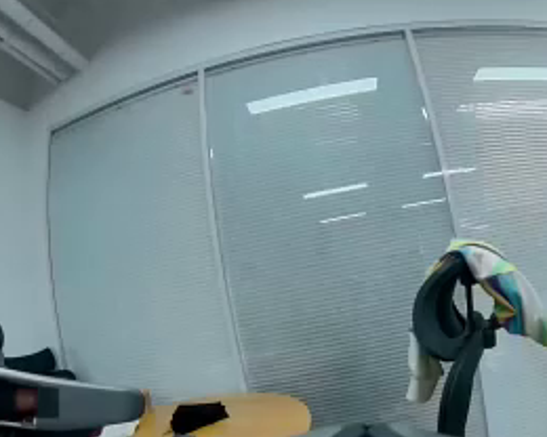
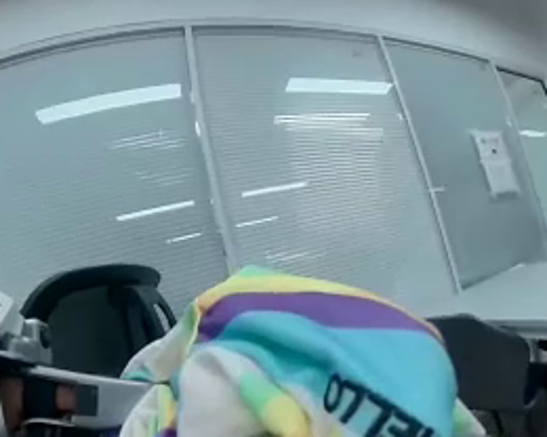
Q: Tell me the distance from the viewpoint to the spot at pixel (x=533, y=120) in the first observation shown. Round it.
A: The spot at pixel (x=533, y=120) in the first observation shown has a depth from the camera of 4 feet.
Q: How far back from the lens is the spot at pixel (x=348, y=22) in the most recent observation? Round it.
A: The camera sees the spot at pixel (x=348, y=22) in the most recent observation at a depth of 6 feet.
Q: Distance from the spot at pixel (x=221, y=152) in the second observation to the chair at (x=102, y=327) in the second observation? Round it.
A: The spot at pixel (x=221, y=152) in the second observation lies at a distance from the chair at (x=102, y=327) in the second observation of about 3 feet.
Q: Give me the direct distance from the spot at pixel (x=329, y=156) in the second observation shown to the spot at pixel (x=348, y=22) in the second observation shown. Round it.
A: Measured in 3D, the distance from the spot at pixel (x=329, y=156) in the second observation shown to the spot at pixel (x=348, y=22) in the second observation shown is 3 feet.
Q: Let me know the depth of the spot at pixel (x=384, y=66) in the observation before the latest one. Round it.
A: The spot at pixel (x=384, y=66) in the observation before the latest one has a depth from the camera of 5 feet.
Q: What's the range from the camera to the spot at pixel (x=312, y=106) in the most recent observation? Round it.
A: The range from the camera to the spot at pixel (x=312, y=106) in the most recent observation is 5 feet.
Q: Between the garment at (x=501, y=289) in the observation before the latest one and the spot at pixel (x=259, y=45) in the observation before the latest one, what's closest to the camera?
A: Checking the garment at (x=501, y=289) in the observation before the latest one against the spot at pixel (x=259, y=45) in the observation before the latest one, the one with less depth is the garment at (x=501, y=289) in the observation before the latest one.
